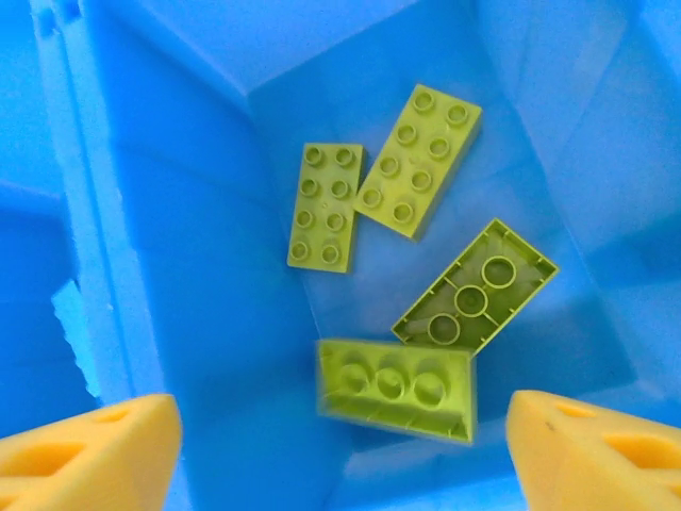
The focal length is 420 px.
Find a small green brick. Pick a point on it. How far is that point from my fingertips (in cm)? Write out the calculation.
Where the fingertips would meet: at (342, 414), depth ~ 9.3 cm
Small green brick: at (436, 128), depth ~ 18.5 cm
Ahead = object depth - fingertip depth = 18.5 - 9.3 = 9.2 cm
Right of the fingertips ~ 4.3 cm
Down from the fingertips ~ -9.2 cm
Total distance = sqrt(ahead**2 + right**2 + down**2) = sqrt(9.2**2 + 4.3**2 + (-9.2)**2) = 13.7 cm
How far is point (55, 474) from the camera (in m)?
0.060
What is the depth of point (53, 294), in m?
0.254
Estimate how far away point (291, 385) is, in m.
0.168
